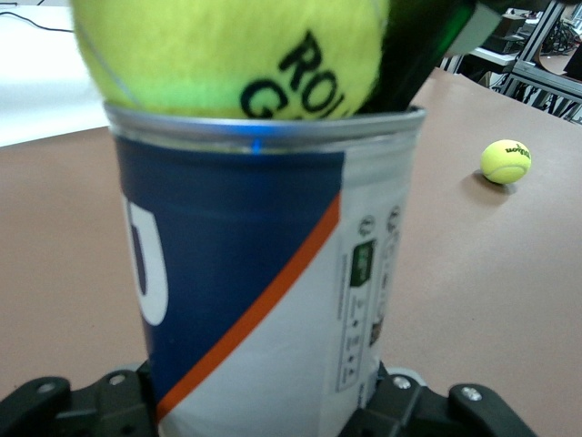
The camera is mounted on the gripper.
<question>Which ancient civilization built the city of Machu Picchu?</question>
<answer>The Inca civilization built Machu Picchu.</answer>
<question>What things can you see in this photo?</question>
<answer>I can see a blue, white and orange can-like container, two yellow-green tennis balls, a dark object behind the container, black gripper parts and a table.</answer>
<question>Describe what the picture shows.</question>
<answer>A black gripper is around a blue, white and orange container with a tennis ball at its top, while another tennis ball sits farther back on a pale brownish table.</answer>
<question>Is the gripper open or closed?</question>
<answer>Partly open, around the container</answer>
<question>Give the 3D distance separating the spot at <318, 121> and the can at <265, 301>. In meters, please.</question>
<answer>0.036 meters</answer>
